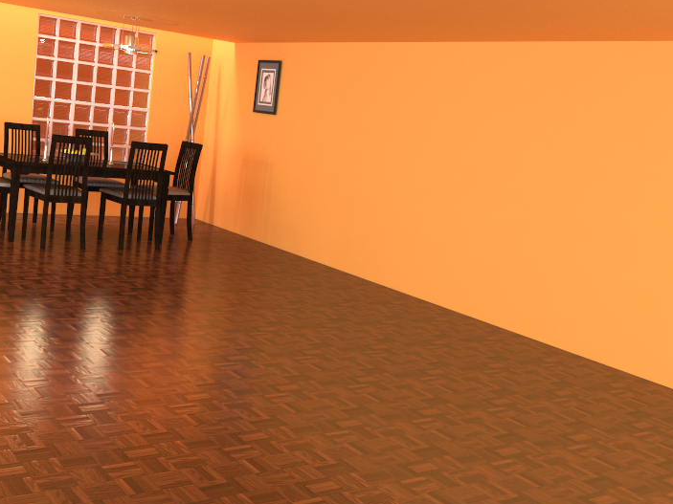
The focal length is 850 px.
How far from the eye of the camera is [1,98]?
7056 millimetres

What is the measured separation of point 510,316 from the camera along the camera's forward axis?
5134 millimetres

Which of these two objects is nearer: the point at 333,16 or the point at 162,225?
the point at 333,16

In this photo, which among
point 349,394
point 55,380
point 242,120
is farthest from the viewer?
point 242,120

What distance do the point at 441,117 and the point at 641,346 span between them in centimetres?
202

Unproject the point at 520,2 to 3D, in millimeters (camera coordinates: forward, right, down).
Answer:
(3660, 790, -1075)

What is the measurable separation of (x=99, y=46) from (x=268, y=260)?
104 inches

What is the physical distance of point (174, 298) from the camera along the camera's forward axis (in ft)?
16.0

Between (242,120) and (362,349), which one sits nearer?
(362,349)

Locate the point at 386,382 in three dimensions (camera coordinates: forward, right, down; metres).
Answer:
(3.80, 0.22, 0.58)

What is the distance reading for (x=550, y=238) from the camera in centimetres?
490

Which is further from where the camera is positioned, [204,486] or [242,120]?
[242,120]

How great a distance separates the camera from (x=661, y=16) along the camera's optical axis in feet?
11.8

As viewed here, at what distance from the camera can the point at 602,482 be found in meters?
2.96

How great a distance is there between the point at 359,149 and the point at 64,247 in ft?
7.39

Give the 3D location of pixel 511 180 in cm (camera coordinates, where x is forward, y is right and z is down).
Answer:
(513, 105, -43)

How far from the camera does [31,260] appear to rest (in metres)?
5.42

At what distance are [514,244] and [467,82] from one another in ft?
3.63

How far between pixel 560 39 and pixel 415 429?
260cm

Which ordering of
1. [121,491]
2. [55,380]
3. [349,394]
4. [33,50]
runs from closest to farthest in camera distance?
[121,491], [55,380], [349,394], [33,50]

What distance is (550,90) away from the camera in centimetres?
490

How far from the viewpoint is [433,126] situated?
568 centimetres

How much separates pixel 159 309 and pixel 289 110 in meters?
2.93
